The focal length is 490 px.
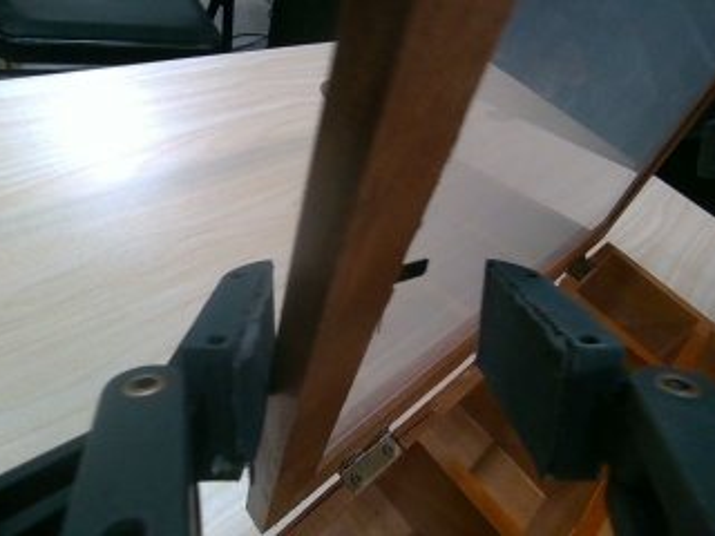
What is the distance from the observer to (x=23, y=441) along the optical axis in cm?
17.9

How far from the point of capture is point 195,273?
254mm

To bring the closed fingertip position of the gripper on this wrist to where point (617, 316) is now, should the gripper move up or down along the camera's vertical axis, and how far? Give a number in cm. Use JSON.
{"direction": "down", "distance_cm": 2.2}

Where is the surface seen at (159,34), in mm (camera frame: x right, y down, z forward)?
(-366, -432, 873)

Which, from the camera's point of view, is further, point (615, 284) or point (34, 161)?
point (615, 284)

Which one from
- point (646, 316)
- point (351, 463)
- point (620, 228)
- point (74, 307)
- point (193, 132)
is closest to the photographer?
point (351, 463)

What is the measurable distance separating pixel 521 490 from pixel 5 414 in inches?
8.91

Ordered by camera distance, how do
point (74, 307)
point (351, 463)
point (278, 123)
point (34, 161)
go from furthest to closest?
point (278, 123) > point (34, 161) > point (74, 307) > point (351, 463)

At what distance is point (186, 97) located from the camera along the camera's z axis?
355 millimetres

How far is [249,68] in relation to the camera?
410 mm

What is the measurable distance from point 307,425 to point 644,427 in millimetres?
51

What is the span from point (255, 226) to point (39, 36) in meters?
0.75

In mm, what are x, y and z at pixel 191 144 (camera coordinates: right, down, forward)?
(-113, -84, 322)

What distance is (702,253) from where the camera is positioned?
439 mm

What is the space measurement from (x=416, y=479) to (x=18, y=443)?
0.15 m

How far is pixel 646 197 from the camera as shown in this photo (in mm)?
480

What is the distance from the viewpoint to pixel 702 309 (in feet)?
1.25

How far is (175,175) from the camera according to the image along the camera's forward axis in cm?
29.8

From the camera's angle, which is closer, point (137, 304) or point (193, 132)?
point (137, 304)

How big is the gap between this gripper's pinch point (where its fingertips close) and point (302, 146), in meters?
0.27

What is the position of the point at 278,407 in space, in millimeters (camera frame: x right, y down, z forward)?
(-14, 24, 84)

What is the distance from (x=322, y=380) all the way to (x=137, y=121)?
0.30m

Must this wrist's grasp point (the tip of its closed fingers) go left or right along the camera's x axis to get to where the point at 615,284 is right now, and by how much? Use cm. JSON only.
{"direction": "right", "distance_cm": 15.2}

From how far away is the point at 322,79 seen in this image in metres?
0.43

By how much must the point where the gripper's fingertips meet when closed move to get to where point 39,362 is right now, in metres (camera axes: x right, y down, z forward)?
(-0.140, 0.033, 0.085)

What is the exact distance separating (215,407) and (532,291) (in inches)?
2.19

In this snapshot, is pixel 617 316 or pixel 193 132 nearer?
pixel 617 316
